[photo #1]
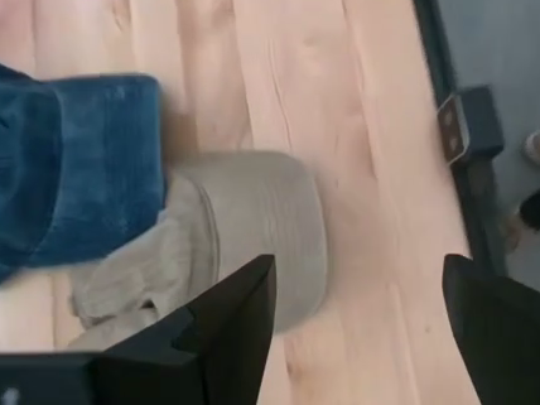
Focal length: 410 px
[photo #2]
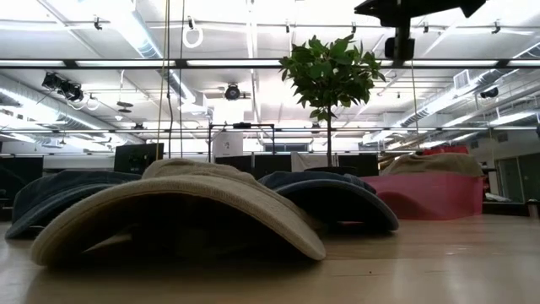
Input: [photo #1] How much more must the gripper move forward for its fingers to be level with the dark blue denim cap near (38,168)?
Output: 19.6 cm
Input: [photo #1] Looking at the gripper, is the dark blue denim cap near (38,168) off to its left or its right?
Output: left
